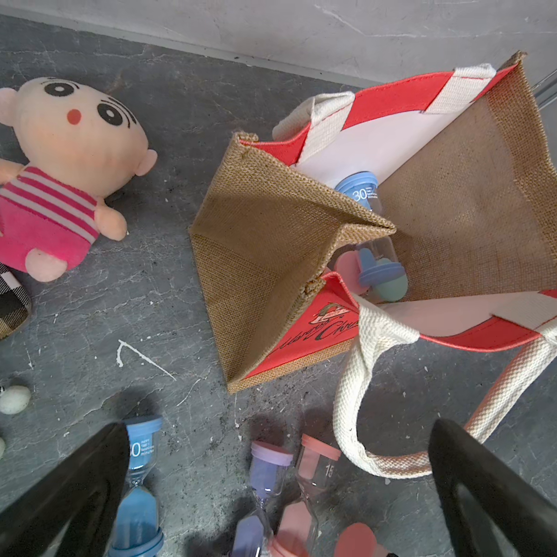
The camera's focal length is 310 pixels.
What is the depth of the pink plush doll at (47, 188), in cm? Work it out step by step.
Actual size ≈ 17.1 cm
Opposite edges: (15, 269), (89, 86)
Size in pixels = √((89 - 15)² + (269 - 86)²) = 197 px
Distance = focal length × actual size / size in pixels = 310 × 17.1 / 197 = 26.9 cm
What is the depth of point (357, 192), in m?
0.301
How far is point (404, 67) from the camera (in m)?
0.547
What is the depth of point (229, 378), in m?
0.334
